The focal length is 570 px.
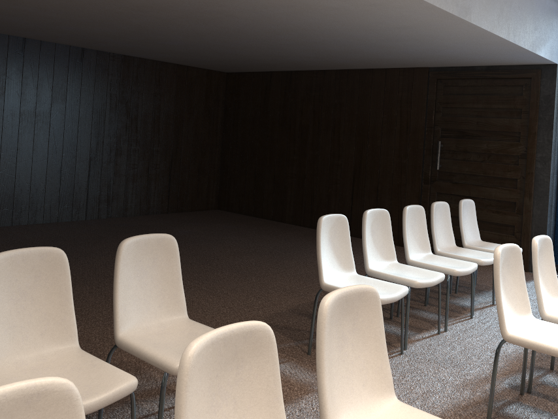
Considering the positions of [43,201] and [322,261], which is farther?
[43,201]

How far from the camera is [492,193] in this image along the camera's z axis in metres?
7.21

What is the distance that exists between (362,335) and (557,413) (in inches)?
71.3

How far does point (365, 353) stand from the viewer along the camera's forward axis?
2.23 meters

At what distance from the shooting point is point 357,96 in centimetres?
831

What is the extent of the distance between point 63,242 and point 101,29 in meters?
2.51

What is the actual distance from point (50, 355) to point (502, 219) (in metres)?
6.00

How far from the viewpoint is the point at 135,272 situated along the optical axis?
111 inches

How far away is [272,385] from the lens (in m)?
1.76

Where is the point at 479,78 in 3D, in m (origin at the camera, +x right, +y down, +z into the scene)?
(2.54, -1.66, 7.16)

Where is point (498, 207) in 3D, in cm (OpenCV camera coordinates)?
(271, -4, 720)

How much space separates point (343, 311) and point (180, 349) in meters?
0.87

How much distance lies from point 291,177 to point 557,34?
14.2 ft

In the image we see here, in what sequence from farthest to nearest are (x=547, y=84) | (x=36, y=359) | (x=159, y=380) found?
1. (x=547, y=84)
2. (x=159, y=380)
3. (x=36, y=359)

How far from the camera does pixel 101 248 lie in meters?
6.59

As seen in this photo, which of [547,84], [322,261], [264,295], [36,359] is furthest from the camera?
[547,84]

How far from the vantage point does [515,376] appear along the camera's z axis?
3.87 m

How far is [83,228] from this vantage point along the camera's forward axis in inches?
302

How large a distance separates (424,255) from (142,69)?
552 cm

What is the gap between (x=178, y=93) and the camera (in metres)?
9.24

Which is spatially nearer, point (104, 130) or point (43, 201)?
point (43, 201)

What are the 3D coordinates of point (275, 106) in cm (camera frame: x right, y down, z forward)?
(-6, -169, 933)

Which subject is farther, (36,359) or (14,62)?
(14,62)
